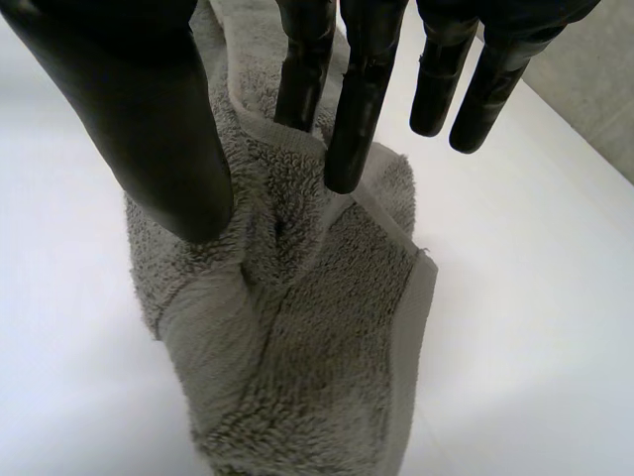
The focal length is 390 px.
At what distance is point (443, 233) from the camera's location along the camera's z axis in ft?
1.127

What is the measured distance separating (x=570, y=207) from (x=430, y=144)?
0.181 m

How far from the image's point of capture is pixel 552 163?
1.662ft

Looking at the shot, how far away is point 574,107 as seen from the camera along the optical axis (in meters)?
0.615

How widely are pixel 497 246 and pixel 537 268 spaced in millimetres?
41

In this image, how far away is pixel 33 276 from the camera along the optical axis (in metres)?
0.235

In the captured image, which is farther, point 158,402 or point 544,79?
point 544,79

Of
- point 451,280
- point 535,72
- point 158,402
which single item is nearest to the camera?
point 158,402

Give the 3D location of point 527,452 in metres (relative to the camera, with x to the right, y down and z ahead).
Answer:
(0.138, 0.140, 0.249)

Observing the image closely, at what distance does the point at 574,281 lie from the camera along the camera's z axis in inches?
14.13

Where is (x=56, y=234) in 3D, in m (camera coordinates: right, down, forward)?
(-0.168, 0.000, 0.254)

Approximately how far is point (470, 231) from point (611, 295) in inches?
6.07

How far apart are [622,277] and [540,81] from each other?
15.93 inches

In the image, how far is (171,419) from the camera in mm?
210

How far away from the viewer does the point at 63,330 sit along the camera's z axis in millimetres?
220

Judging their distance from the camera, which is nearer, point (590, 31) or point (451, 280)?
point (451, 280)

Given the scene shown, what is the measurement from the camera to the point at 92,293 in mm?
235
